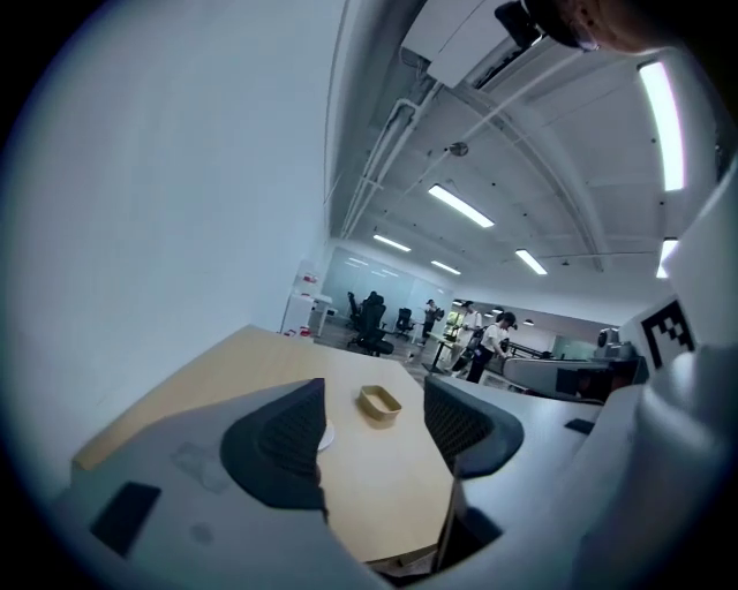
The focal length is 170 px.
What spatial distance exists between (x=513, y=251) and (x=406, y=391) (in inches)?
191.19

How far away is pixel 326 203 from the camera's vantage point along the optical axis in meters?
2.199

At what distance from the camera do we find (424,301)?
5.014 metres

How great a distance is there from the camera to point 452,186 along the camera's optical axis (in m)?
2.628

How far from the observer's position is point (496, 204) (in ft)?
8.390

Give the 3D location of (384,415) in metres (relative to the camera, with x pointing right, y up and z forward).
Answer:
(0.044, -0.390, 0.496)

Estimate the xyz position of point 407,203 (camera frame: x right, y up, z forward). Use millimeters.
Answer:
(858, 2147, 3752)

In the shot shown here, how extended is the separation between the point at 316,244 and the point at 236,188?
2486 mm

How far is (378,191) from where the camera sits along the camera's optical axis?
3.701 metres

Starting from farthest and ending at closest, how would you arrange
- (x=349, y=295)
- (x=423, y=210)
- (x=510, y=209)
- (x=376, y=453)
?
(x=349, y=295) > (x=423, y=210) > (x=510, y=209) > (x=376, y=453)

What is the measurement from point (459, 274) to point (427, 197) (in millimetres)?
2956

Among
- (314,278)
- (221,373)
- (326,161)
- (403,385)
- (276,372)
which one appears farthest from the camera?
(314,278)

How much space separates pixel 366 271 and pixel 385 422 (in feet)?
14.699

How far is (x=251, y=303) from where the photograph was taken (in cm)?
88.1

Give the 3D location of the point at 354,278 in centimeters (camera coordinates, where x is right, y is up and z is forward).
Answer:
(-45.6, 46.7, 482.4)

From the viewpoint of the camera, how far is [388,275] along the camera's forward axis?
16.170 ft

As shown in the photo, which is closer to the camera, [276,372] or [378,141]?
[276,372]

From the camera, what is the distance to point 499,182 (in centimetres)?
205.3

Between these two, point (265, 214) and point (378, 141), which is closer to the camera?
point (265, 214)

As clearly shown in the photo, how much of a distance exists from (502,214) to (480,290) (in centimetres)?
267.1

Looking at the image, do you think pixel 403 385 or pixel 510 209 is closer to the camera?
pixel 403 385

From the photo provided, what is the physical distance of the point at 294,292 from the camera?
198.5cm

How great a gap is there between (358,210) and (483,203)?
250.0cm
